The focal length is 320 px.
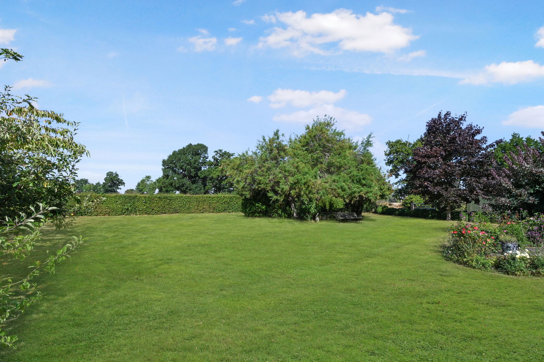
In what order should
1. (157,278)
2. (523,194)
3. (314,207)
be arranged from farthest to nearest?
(314,207)
(523,194)
(157,278)

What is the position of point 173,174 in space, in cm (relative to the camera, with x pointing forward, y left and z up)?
(6091, 1847, 131)

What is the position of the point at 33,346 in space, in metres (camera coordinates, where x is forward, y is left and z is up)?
(5.29, 3.89, -2.71)

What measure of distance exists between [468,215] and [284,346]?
14.1 m

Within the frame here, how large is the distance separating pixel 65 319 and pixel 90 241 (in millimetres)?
9656

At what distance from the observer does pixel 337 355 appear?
5.02 metres

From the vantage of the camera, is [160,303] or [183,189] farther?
[183,189]

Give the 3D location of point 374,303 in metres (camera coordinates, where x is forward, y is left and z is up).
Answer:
(7.13, -2.27, -2.70)

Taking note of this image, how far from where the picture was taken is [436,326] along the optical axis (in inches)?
235

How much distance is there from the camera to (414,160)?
3381cm

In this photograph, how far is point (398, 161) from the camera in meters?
45.2

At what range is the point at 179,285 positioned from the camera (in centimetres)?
856

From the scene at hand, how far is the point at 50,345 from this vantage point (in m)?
5.36

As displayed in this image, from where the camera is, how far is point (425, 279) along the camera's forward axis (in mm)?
9000

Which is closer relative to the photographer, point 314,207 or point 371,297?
point 371,297

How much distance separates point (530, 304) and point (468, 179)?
24.2 m

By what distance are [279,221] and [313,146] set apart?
277 inches

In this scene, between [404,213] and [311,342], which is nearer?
[311,342]

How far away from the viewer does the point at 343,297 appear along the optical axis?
758cm

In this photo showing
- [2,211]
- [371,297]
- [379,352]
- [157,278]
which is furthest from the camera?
[157,278]

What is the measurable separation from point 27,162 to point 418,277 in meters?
9.92

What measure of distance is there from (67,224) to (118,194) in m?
24.5

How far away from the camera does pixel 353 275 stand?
9.41 metres
